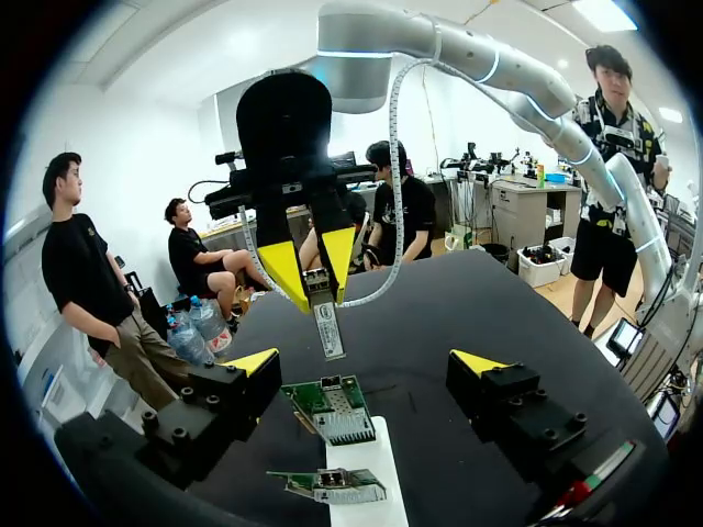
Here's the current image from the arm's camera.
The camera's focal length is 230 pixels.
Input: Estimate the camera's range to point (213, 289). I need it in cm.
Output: 147.2 cm
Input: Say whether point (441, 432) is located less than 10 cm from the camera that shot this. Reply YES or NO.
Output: NO
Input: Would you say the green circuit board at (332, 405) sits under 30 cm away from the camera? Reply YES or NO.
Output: YES
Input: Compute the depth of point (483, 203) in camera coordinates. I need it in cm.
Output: 214.5 cm
